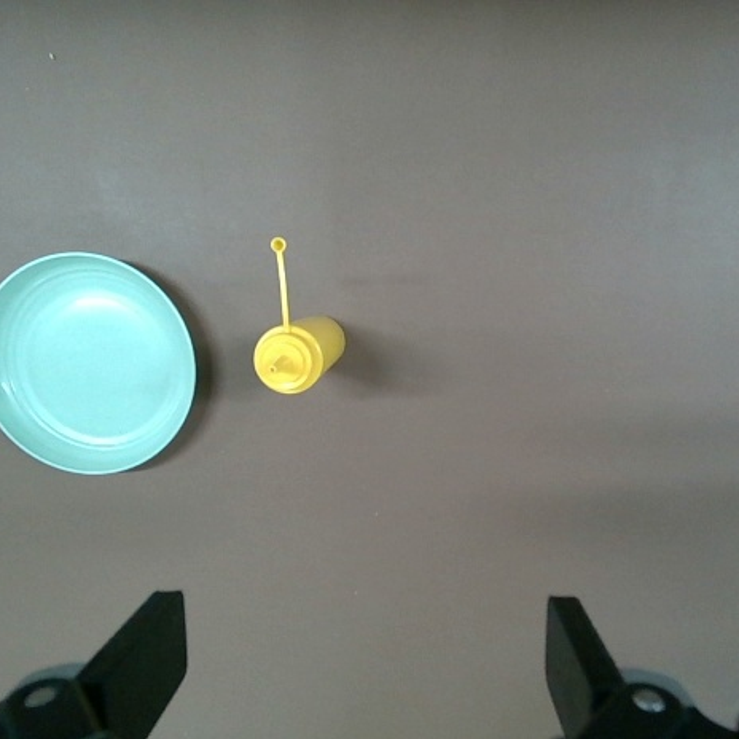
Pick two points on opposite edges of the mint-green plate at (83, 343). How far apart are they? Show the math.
Physical size ~ 19.8 cm
Edge pixels: (85, 254), (85, 473)
Apparent size = 473 - 254 = 219 px
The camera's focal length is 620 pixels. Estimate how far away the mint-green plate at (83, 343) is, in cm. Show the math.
Depth = focal length * physical size / apparent size = 620 * 19.8 / 219 = 56.1 cm
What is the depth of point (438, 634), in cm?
60.5
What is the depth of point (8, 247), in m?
0.554
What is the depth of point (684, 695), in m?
0.610
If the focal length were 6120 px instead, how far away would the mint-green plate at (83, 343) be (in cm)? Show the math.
Depth = focal length * physical size / apparent size = 6120 * 19.8 / 219 = 553.3 cm
